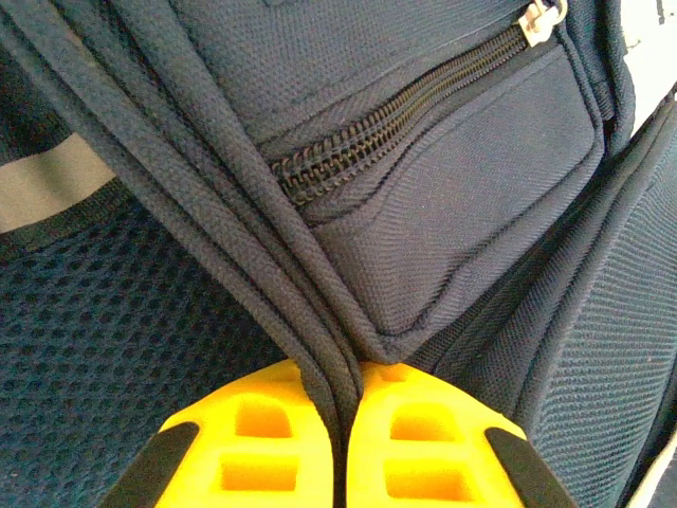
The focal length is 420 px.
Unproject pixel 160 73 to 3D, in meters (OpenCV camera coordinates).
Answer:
(-0.025, -0.026, 0.060)

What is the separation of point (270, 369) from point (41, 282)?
0.169 ft

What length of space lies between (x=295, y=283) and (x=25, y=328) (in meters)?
0.058

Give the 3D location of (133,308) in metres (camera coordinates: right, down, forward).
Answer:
(-0.046, 0.012, 0.094)

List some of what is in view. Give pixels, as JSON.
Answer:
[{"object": "closed zipper pocket", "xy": [402, 121]}]

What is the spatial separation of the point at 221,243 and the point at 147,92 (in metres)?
0.025

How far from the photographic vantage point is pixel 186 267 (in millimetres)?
100

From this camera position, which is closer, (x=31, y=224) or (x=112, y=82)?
(x=112, y=82)

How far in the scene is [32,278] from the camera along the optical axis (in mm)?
85

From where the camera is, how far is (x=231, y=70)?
0.067m

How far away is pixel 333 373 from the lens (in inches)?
2.85

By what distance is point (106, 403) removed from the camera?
3.56 inches

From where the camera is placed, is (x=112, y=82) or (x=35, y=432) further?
(x=35, y=432)

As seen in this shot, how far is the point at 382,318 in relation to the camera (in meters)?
0.082

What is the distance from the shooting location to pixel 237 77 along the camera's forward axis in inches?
2.68

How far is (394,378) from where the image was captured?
80 mm
